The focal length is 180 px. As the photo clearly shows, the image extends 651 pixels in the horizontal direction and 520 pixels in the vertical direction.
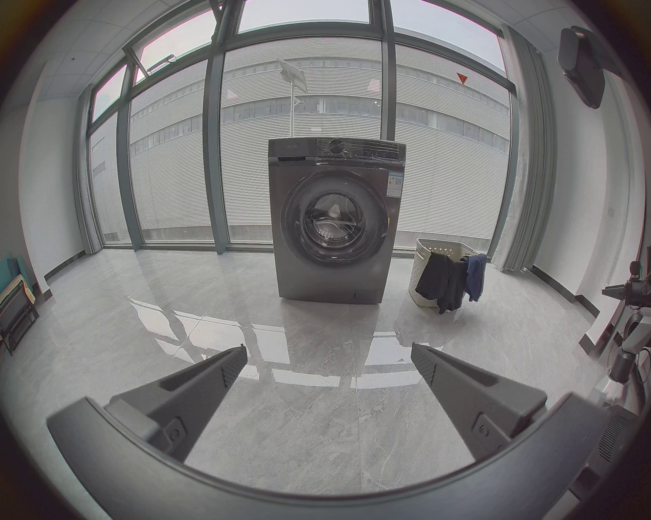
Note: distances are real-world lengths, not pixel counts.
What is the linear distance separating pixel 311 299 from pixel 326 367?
0.417m

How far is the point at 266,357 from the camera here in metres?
0.661

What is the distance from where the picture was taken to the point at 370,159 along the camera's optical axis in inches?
25.47

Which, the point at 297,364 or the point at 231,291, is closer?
the point at 297,364

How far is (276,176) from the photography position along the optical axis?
71.1 cm

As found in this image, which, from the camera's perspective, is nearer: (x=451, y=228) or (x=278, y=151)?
(x=278, y=151)

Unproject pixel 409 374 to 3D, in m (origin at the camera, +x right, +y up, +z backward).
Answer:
(0.338, -0.458, -0.588)

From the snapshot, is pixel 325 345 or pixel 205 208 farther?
pixel 205 208

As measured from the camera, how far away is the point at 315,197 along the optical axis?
74.7cm

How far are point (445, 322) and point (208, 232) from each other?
212.8 centimetres

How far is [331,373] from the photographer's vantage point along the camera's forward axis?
609mm

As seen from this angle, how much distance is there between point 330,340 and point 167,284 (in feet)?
4.186

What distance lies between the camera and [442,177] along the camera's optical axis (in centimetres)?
134.1

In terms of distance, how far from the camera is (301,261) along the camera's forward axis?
0.881 meters

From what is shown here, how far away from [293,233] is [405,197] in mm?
1159

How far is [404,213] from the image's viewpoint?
4.951 feet

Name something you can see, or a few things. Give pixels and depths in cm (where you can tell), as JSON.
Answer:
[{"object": "cream laundry basket", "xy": [434, 247]}, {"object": "blue garment", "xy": [476, 276], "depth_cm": 76.8}, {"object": "grey front-loading washing machine", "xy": [336, 220], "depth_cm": 79.4}]

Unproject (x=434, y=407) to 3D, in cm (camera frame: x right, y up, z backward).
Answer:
(39.1, -52.8, -45.0)
